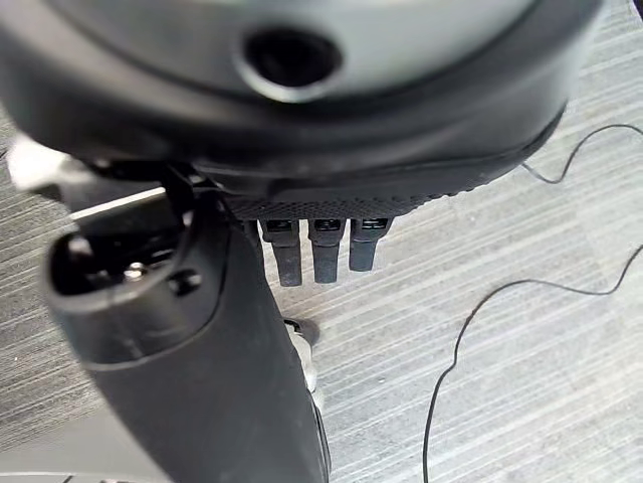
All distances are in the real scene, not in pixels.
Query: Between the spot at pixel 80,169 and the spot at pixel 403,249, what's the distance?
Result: around 64.7 cm
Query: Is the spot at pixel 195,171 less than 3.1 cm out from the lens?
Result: no
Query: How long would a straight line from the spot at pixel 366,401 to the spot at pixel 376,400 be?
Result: around 2.1 cm
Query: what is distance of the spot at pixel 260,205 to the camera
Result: around 8.5 cm
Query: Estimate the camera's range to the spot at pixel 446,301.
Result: around 65.5 cm
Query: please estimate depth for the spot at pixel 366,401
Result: around 63.0 cm
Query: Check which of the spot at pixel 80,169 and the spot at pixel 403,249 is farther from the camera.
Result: the spot at pixel 403,249
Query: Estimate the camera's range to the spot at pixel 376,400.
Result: around 63.1 cm
